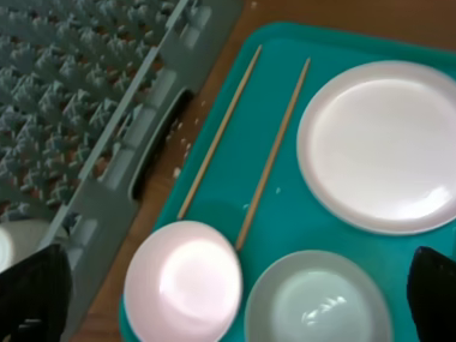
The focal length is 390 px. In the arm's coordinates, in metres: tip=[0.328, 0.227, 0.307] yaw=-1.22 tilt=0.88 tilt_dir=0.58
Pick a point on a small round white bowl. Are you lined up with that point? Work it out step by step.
Small round white bowl: pixel (317, 301)
Spot straight below the gripper: (326, 292)
Offset right in the picture ≈ -0.009 m
Offset up in the picture ≈ -0.007 m
Picture right, in the arm's axes = (cos(yaw), sin(yaw)) = (cos(-1.22), sin(-1.22)) = (0.344, -0.939)
Picture up, in the arm's axes = (-sin(yaw), cos(yaw)) = (0.939, 0.344)
Move = offset right × picture right + offset up × picture up = -0.009 × (0.344, -0.939) + (-0.007) × (0.939, 0.344) = (-0.010, 0.006) m
Target = tip + move = (0.328, 0.227) + (-0.010, 0.006) = (0.318, 0.233) m
Distance to move = √((-0.010)² + 0.006²) = 0.012 m
Lined up (within 0.02 m)? 0.012 < 0.02, so yes
